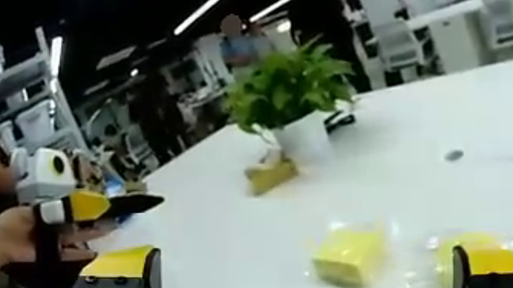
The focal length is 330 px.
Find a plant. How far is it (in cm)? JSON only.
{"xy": [300, 83], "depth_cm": 85.7}
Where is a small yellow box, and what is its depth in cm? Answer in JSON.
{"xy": [349, 259], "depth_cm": 39.6}
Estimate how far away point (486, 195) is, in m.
0.44
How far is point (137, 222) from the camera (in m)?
1.00
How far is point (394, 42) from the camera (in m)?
3.50
